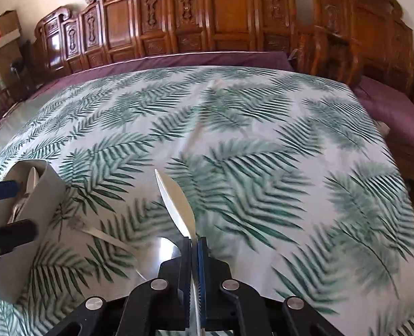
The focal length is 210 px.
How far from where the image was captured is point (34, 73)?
127.8cm

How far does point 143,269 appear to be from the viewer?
0.579 feet

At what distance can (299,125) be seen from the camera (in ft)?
1.039

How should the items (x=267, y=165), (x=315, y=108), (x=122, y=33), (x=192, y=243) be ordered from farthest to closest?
(x=122, y=33) → (x=315, y=108) → (x=267, y=165) → (x=192, y=243)

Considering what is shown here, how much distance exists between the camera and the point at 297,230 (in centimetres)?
19.4

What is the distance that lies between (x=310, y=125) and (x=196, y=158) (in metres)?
0.204

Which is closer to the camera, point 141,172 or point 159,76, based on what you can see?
point 141,172

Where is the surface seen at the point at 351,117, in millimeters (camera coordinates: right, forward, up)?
(294, 339, 112)

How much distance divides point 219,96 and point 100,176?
0.264 meters

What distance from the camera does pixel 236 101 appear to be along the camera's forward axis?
375 millimetres

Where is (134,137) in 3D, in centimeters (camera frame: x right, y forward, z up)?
(-11.8, 32.6, 5.3)

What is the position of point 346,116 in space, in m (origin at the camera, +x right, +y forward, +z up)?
(0.281, 0.340, 0.112)

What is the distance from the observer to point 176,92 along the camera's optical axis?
426 millimetres

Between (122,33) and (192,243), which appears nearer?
(192,243)

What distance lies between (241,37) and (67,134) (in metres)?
1.005

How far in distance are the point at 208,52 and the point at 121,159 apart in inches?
37.55

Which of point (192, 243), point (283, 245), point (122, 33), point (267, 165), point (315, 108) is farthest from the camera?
point (122, 33)

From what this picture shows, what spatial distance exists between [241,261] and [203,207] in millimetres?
72

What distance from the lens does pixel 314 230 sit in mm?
191

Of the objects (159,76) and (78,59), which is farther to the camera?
(78,59)

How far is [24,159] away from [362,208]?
2.079 feet

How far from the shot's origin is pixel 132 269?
177 mm

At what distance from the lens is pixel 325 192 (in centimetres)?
22.3
